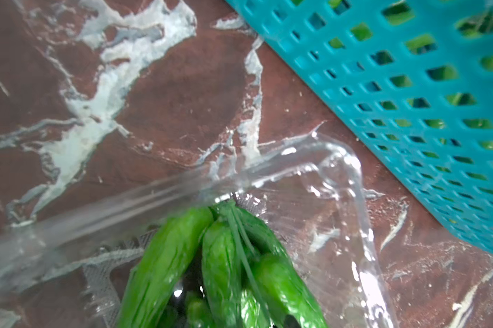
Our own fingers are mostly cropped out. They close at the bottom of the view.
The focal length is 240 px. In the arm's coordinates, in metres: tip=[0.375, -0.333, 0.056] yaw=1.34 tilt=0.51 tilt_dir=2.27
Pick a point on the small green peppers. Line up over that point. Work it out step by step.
Small green peppers: pixel (153, 274)
Going straight down, the gripper lands at: (231, 318)
Offset right in the image ~ -0.031 m
Offset up in the image ~ 0.017 m
Image right, in the arm's axes = (cos(yaw), sin(yaw)) = (cos(1.34), sin(1.34)) = (0.229, 0.973)
Image up, in the arm's axes = (-sin(yaw), cos(yaw)) = (-0.973, 0.229)
Move = offset right * image right + offset up * image up = -0.031 * (0.229, 0.973) + 0.017 * (-0.973, 0.229) = (-0.024, -0.026) m
New position = tip + move = (0.375, -0.333) + (-0.024, -0.026) = (0.351, -0.359) m
Distance to move = sqrt((-0.024)**2 + (-0.026)**2) = 0.035 m
Lined up to begin with (within 0.02 m)? 0.035 >= 0.02, so no
